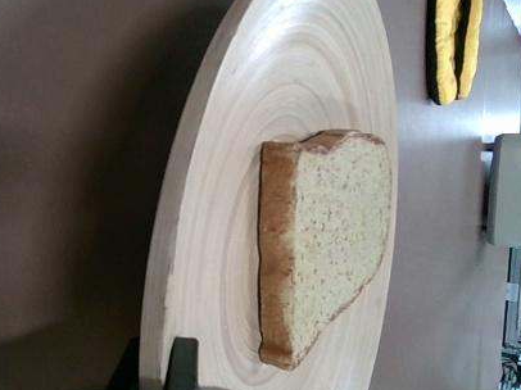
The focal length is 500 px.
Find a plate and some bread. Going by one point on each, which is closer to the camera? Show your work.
Plate: at (264, 103), depth: about 23.3 cm
Bread: at (320, 244), depth: about 26.2 cm
Depths: 23.3 < 26.2
Answer: plate
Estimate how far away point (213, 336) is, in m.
0.218
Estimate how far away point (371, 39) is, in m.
0.286
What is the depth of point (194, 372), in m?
0.139
